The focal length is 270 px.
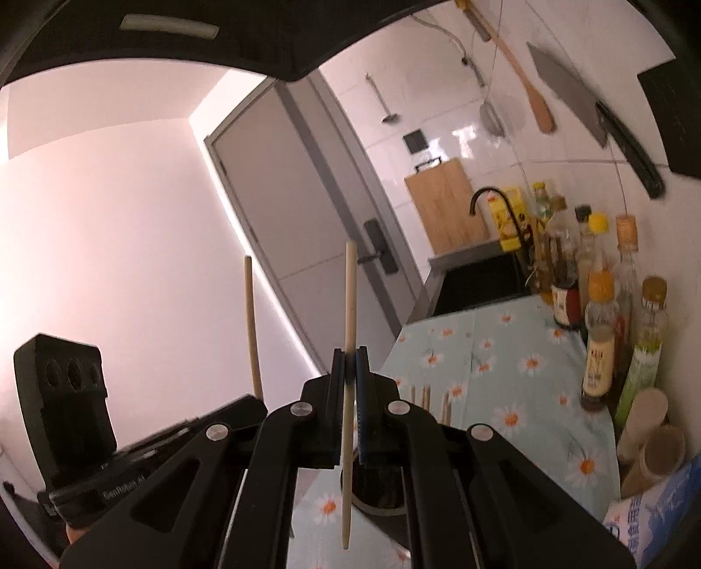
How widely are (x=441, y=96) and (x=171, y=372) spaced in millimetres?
1765

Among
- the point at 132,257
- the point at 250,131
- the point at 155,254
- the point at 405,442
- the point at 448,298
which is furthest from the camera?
the point at 250,131

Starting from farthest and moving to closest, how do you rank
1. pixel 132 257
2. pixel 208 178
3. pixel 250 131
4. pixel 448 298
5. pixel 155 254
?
pixel 208 178, pixel 250 131, pixel 155 254, pixel 132 257, pixel 448 298

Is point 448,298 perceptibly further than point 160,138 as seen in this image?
No

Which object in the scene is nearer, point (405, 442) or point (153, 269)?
point (405, 442)

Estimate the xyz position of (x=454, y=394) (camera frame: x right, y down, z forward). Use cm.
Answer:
(19.8, 19.2, 44.2)

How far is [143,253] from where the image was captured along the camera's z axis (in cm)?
109.4

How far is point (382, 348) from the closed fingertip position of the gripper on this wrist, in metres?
1.47

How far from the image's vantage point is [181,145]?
1.32m

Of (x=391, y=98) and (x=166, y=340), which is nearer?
(x=391, y=98)

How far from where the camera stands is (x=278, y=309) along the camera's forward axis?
1.76 meters

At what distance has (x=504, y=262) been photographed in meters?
0.94

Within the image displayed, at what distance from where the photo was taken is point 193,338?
1.25 meters

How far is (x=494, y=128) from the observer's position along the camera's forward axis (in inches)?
28.42

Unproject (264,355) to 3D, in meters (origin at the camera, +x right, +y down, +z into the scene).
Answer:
(-0.520, 0.405, 1.597)

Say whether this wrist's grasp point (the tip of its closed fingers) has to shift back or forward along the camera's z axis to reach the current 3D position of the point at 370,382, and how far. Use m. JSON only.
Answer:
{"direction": "back", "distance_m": 0.036}

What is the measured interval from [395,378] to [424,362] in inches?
2.99

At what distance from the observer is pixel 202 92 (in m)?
1.20

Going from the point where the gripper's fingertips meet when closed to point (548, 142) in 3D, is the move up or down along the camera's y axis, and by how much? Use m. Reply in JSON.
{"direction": "up", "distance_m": 0.364}

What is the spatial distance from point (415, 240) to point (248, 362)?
1153mm

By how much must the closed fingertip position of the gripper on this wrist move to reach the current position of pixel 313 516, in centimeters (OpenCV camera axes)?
(-5.4, 31.3, 17.4)

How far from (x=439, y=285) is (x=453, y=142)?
0.59m

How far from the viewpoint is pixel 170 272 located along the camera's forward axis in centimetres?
120.7

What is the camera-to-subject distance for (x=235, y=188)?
4.904 ft

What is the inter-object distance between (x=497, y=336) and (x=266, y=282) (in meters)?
1.46

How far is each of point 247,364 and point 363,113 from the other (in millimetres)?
1478

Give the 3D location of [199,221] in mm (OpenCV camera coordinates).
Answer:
(-885, -414, 1393)
